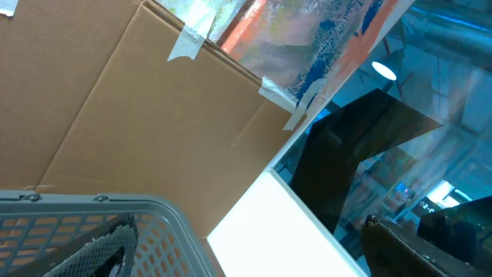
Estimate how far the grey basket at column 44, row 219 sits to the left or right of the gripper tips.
left 316 millimeters
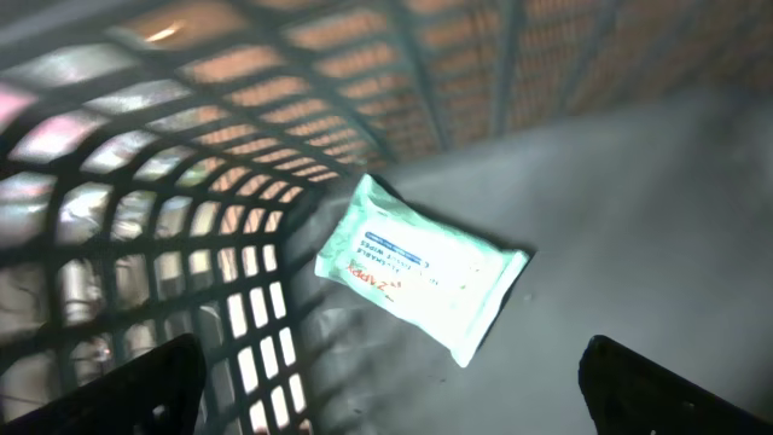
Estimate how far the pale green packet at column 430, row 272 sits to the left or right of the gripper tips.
right 28 millimeters
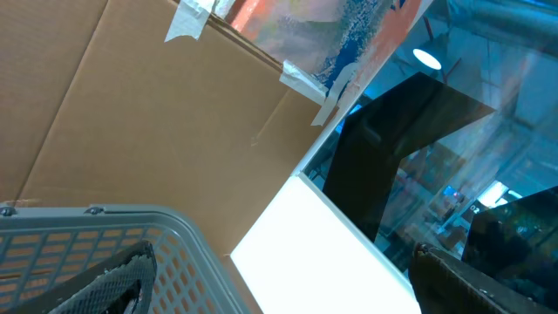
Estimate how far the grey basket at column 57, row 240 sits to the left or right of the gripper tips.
left 313 millimeters
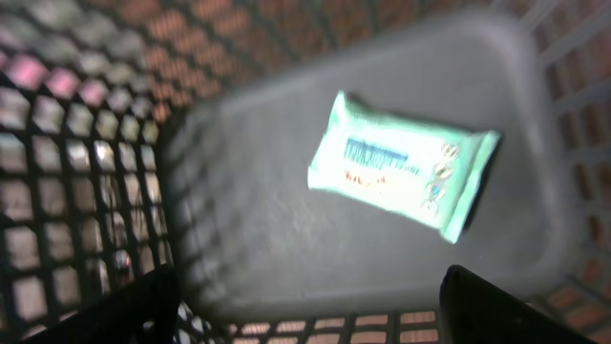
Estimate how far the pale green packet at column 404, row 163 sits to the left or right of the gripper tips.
right 82 millimeters
